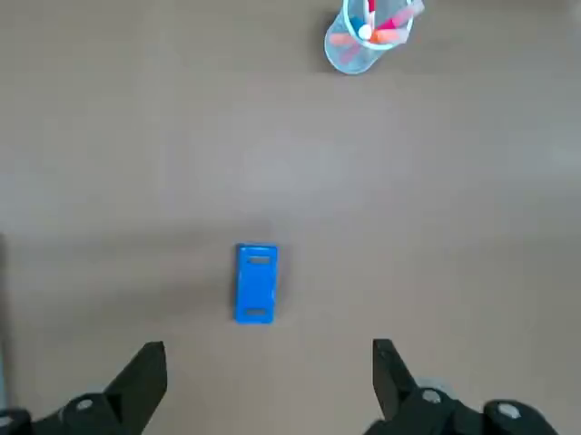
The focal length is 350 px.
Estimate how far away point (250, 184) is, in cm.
50.0
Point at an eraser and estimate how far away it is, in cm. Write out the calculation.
Location: (256, 282)
Opposite edges: (254, 323), (257, 243)
Apparent size = sqrt((257 - 254)**2 + (323 - 243)**2) = 80 px
Physical size ~ 11.0 cm
Distance from the camera = focal length * physical size / apparent size = 350 * 11.0 / 80 = 48.1 cm
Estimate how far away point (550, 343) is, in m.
0.586
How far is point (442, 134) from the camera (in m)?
0.535
